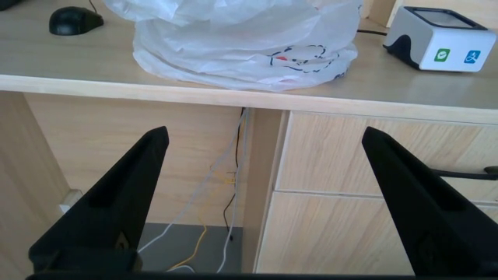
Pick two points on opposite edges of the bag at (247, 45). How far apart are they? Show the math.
Physical size: about 25.9 cm
Edges: (133, 45), (353, 45)
Size in pixels = 353 - 133 = 220 px
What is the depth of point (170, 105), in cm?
79.5
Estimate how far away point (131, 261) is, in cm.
6.3
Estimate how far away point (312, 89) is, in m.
0.28
